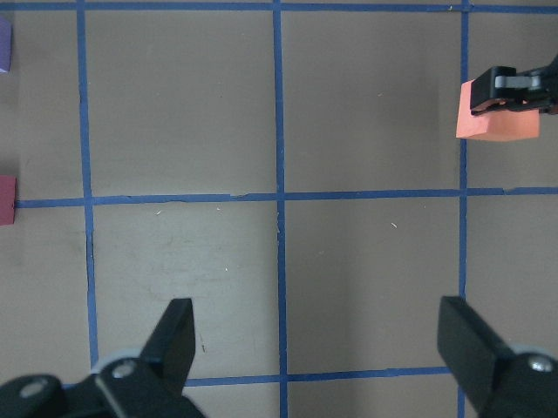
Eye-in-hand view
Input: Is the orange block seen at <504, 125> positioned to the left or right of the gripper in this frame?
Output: Right.
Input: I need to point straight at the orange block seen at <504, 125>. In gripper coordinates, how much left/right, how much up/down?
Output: 19.6 centimetres right, then 6.8 centimetres up.
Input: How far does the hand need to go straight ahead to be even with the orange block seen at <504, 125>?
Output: 26.3 centimetres.
